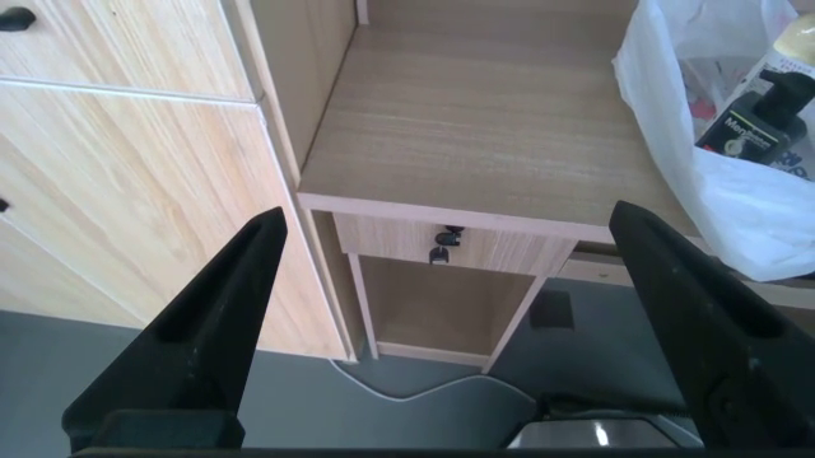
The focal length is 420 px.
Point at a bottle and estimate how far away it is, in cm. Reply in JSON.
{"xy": [759, 127], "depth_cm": 37.8}
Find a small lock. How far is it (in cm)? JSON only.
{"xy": [439, 255], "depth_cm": 49.5}
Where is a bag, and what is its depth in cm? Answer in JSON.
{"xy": [697, 42], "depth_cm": 52.3}
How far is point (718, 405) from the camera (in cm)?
8.4
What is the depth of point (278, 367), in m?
1.040
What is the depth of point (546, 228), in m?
0.435
